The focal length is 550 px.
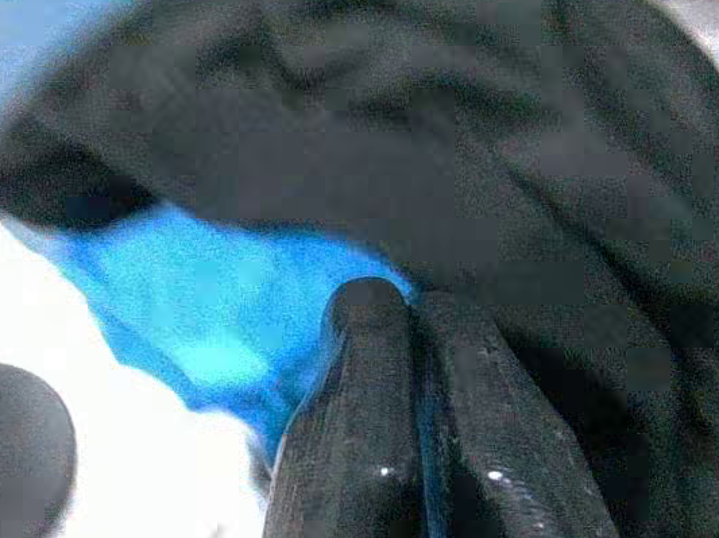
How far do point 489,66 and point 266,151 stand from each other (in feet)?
0.17

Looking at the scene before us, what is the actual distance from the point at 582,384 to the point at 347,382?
0.06 m

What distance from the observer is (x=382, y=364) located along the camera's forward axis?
0.06 metres

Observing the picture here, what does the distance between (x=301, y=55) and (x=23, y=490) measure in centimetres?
73.6

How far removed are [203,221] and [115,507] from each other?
704 mm

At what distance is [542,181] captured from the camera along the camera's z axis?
0.12 metres

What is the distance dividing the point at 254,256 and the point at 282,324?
1.4cm

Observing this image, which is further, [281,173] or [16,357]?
[16,357]

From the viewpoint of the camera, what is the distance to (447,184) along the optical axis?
108mm

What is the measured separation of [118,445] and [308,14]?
0.72 m

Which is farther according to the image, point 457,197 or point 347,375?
point 457,197

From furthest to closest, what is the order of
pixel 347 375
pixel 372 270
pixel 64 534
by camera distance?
1. pixel 64 534
2. pixel 372 270
3. pixel 347 375

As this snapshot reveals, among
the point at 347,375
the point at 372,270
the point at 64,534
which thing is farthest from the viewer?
the point at 64,534

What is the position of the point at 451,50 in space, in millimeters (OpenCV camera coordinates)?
(20, -47, 119)

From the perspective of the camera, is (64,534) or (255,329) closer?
(255,329)

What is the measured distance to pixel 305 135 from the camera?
10.7 centimetres

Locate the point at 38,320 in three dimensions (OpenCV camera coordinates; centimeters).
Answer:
(-44.5, 7.2, 77.3)

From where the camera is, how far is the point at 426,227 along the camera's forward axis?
105 mm

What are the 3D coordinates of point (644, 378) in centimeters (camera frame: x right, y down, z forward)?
(5.3, 2.1, 10.1)

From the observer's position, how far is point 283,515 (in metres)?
0.05

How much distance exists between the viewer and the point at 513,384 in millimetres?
60

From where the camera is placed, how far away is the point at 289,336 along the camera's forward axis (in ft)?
0.33

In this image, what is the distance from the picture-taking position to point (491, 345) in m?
0.07
